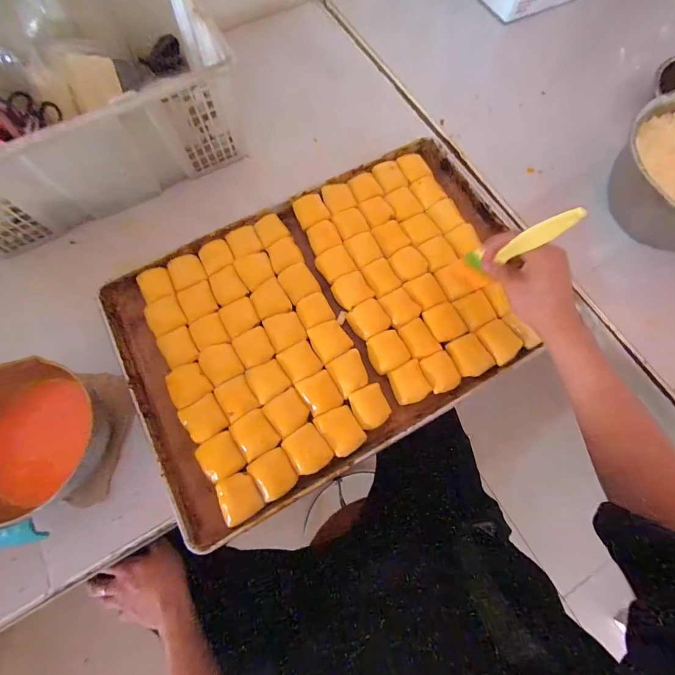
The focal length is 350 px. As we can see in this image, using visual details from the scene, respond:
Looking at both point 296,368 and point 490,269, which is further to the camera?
point 296,368

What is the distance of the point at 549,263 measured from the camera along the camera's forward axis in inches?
14.37

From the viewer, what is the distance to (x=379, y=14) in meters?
0.707

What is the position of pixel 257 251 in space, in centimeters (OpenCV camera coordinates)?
(-12.4, -13.3, 53.5)

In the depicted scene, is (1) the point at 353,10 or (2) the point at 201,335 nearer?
(2) the point at 201,335

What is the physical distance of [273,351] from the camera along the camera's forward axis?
19.22 inches

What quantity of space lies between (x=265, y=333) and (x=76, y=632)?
137.6 cm

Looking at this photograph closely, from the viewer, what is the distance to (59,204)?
53.5cm

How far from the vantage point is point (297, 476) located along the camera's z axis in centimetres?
43.2

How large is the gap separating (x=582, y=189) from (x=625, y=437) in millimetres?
441

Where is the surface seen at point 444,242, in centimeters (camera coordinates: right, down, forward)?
(16.5, -14.6, 53.4)

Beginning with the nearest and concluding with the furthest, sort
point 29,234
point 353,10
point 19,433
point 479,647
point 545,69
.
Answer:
point 479,647 < point 19,433 < point 29,234 < point 353,10 < point 545,69

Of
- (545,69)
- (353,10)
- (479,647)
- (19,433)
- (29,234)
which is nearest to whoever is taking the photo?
(479,647)

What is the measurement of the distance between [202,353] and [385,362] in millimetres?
258

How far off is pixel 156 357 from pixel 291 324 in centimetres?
20.6

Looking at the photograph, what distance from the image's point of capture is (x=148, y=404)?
0.470m

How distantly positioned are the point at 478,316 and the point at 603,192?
0.331 metres

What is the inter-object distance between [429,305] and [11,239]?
64.9 centimetres

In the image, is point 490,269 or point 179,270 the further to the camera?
point 179,270

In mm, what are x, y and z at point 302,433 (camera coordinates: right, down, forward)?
(-46, 125, 449)

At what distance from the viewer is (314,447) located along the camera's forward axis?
44.2 cm

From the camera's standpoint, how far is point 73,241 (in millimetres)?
591

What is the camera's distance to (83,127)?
46.5cm
